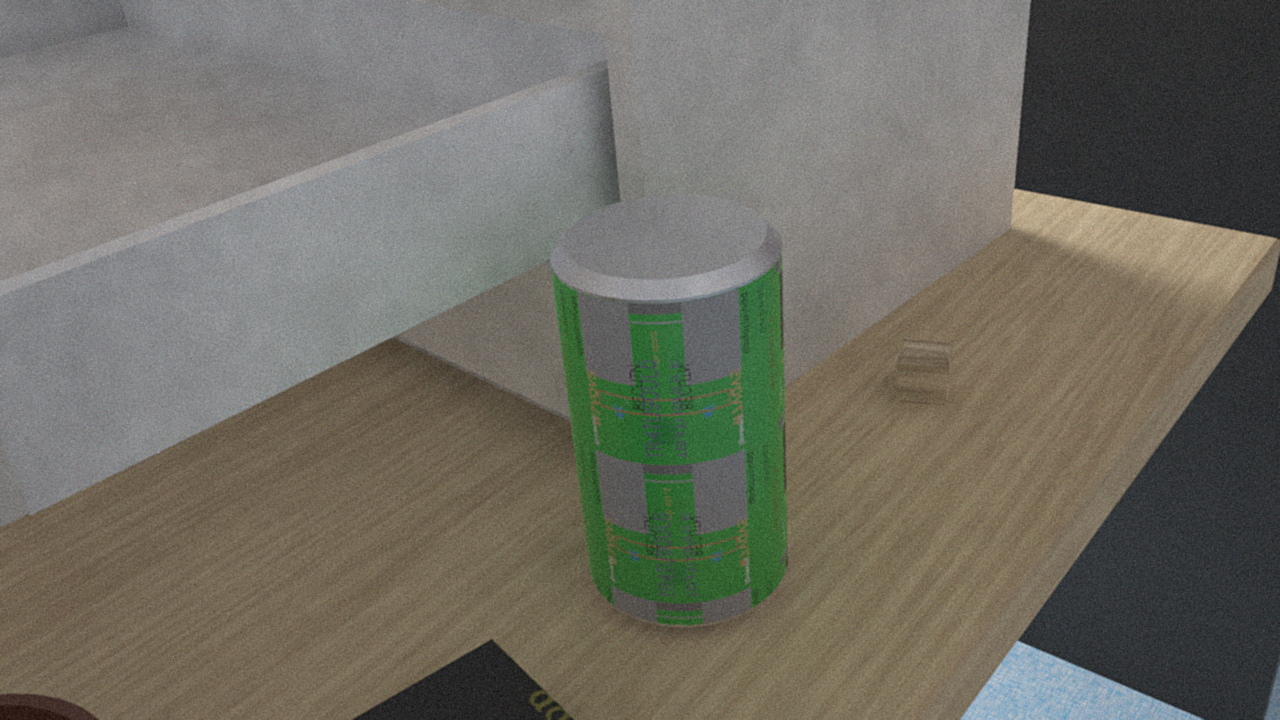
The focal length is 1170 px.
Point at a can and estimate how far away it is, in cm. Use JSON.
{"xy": [677, 404], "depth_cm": 31.9}
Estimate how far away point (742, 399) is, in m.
0.325
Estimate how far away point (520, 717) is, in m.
0.303
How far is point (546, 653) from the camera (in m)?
0.361
